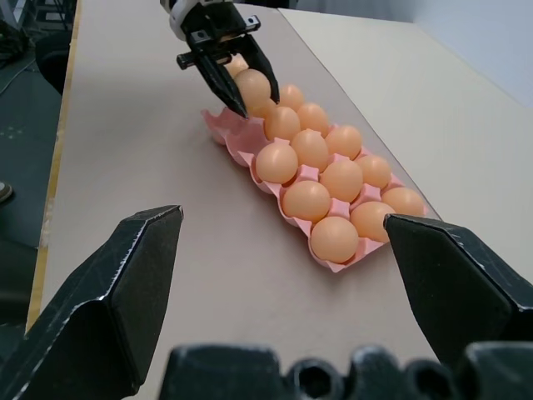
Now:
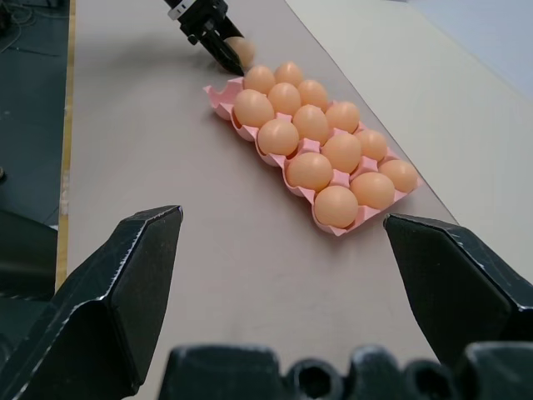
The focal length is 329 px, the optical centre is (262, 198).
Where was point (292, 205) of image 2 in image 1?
[289, 237]
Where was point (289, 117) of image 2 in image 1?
[287, 142]
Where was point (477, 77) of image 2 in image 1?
[487, 99]
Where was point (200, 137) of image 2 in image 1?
[194, 163]
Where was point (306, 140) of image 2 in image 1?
[304, 167]
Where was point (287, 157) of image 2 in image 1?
[283, 186]
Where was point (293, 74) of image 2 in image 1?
[294, 97]
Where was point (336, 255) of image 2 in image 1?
[334, 292]
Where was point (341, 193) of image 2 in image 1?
[339, 225]
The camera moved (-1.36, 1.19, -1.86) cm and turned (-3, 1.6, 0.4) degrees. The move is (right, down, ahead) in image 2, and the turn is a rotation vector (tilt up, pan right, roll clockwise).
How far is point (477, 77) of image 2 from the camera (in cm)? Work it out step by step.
Same point in image 1: (487, 99)
Lens distortion: small
With the camera's turn undone = (487, 99) rotated by (3, -1.6, -0.4) degrees = (477, 80)
Shift in y = 80 - 77 = 3 px, too small to triangulate
Depth ≈ 63.9 cm
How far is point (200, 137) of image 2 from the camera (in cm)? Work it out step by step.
Same point in image 1: (194, 163)
Lens distortion: small
With the camera's turn undone = (194, 163) rotated by (3, -1.6, -0.4) degrees = (184, 146)
Shift in x = 184 - 200 = -16 px
Pixels from centre = 184 - 262 = -78 px
Depth = (focal length · move right - pixels from centre · move ahead) / shift = (329 · (-1.36) - (-78) · (-1.86)) / (-16) = (-447.44 - 145.08) / (-16) = -592.52 / (-16) = 37.0 cm
